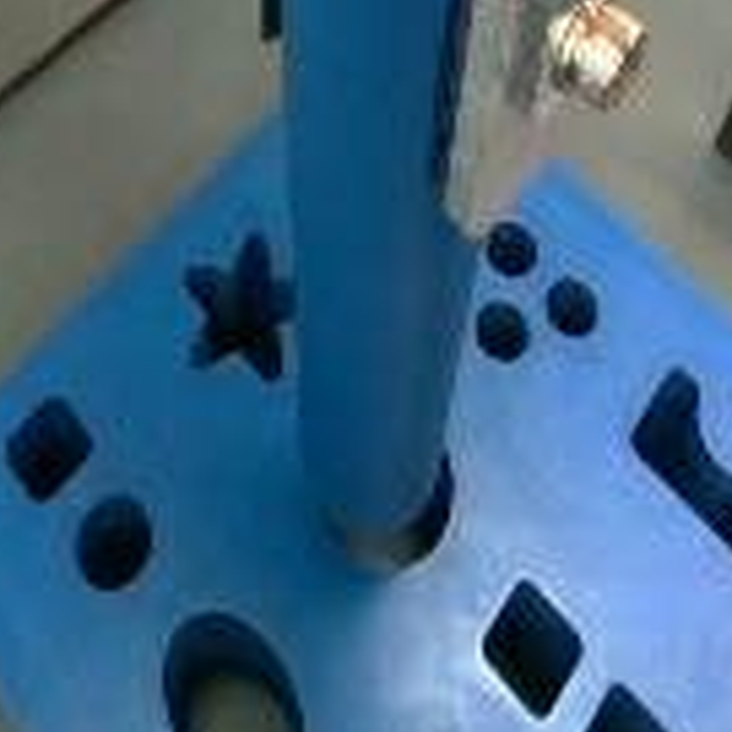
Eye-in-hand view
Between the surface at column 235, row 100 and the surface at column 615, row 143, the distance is 17 centimetres.
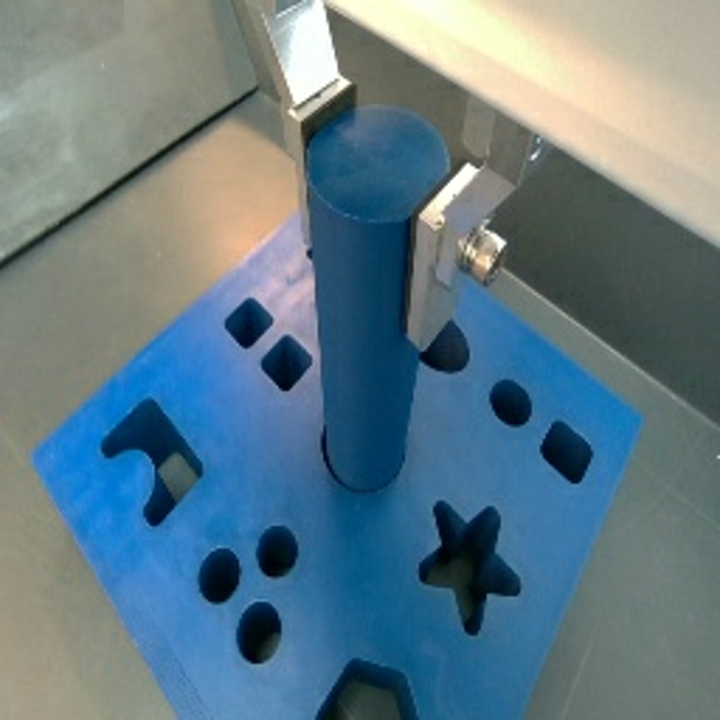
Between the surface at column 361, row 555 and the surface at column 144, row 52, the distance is 39 centimetres.
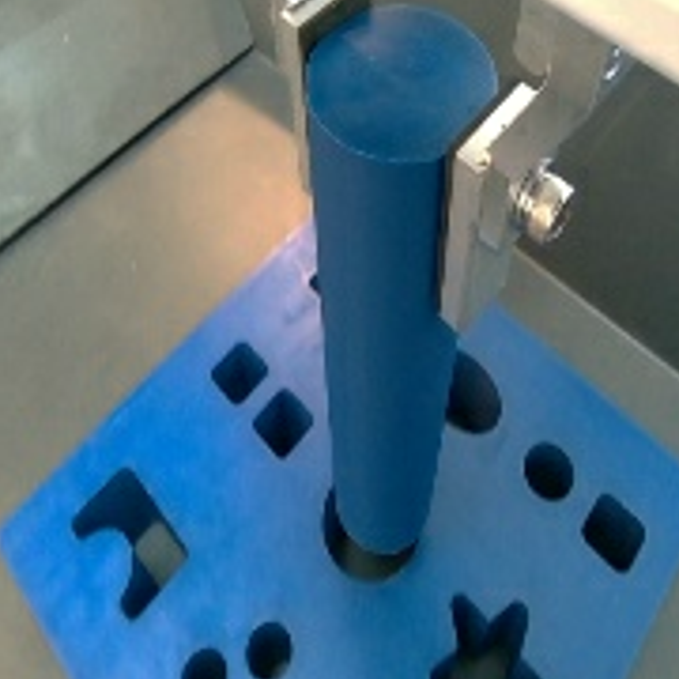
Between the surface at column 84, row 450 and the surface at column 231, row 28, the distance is 31 centimetres.
